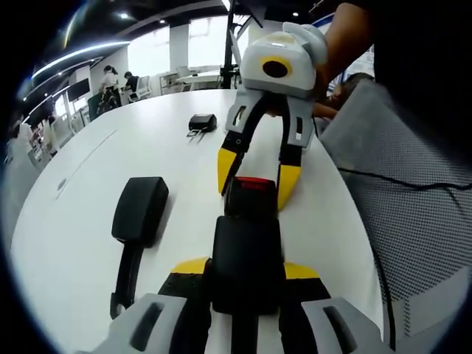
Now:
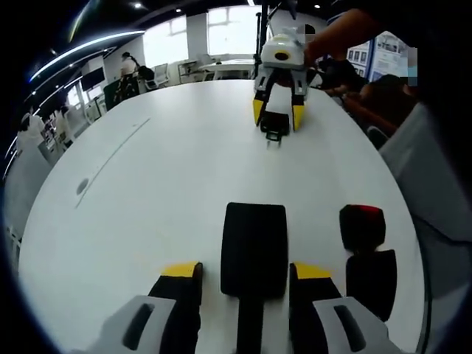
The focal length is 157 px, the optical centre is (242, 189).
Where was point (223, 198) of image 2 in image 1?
hidden
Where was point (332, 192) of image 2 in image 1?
hidden
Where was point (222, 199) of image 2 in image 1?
hidden
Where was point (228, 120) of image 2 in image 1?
[172, 125]
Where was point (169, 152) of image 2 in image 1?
[122, 152]
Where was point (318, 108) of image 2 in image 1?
hidden
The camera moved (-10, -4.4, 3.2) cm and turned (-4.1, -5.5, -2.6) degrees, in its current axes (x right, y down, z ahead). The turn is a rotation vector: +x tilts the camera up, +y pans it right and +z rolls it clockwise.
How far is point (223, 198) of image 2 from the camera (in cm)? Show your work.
In image 1: hidden, so can't triangulate
Depth by eye ~ 17.1 cm
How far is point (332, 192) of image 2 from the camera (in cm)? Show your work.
In image 1: hidden, so can't triangulate
Depth by eye ~ 17.4 cm
